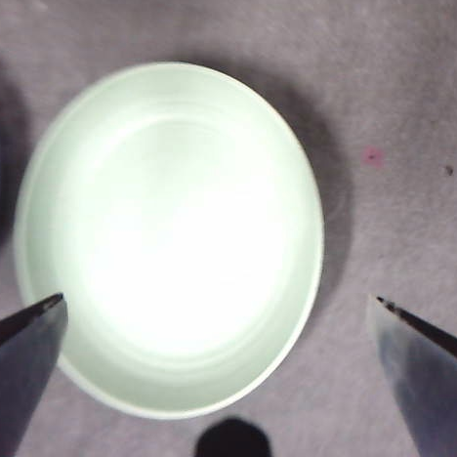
approach-axis distance from the fingertips to the green plate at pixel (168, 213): 146 mm
lateral correction for the green plate: left
